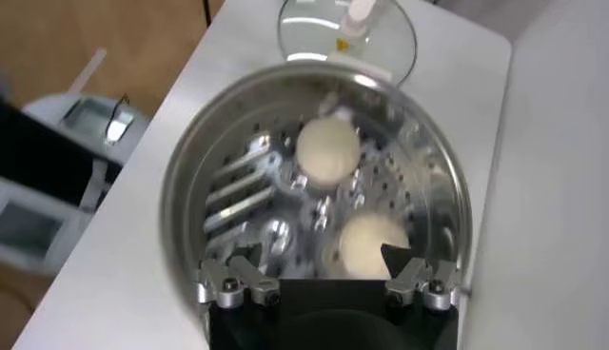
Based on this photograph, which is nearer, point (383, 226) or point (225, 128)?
point (383, 226)

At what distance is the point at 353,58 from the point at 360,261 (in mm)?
417

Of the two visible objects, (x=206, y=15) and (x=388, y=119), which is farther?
(x=206, y=15)

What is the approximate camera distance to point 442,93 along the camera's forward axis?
614 mm

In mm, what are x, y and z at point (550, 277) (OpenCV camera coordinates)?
(305, 127, 388)

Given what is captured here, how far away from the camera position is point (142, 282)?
44.6cm

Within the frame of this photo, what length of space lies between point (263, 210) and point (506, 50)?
0.66 m

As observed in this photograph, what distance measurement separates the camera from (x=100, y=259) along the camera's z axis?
1.467 ft

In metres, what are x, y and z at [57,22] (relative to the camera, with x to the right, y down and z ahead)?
(-1.083, -0.665, 1.337)

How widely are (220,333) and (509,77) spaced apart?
0.75 m

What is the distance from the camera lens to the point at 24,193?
906mm

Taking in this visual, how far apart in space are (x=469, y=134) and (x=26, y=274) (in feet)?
4.64

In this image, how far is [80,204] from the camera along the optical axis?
915 millimetres

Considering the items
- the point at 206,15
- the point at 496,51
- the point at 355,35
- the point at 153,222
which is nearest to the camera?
the point at 153,222

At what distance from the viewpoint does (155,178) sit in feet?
1.61

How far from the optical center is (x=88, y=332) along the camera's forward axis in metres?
0.42

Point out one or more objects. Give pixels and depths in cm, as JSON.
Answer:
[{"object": "pot", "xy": [182, 201], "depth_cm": 31.3}]

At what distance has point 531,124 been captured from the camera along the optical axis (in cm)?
53.1
